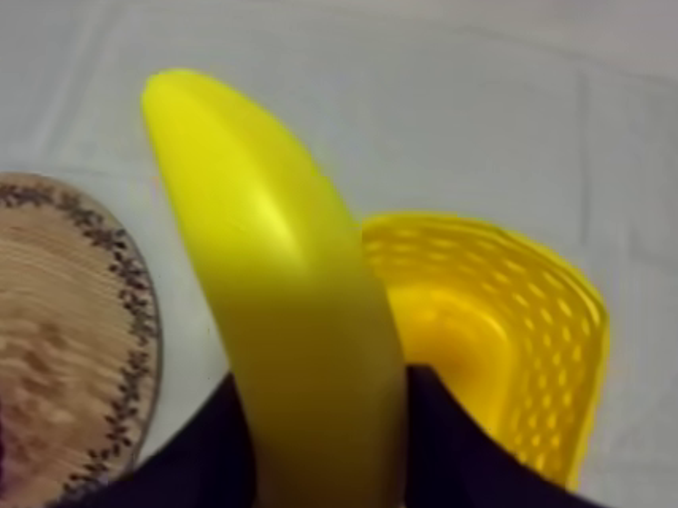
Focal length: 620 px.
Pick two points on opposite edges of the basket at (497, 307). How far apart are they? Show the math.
Physical size ≈ 17.1 cm
Opposite edges: (382, 216), (593, 407)
Apparent size = √((593 − 382)² + (407 − 216)²) = 285 px
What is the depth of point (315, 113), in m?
0.50
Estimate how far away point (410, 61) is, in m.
0.52
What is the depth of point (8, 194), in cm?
44.9
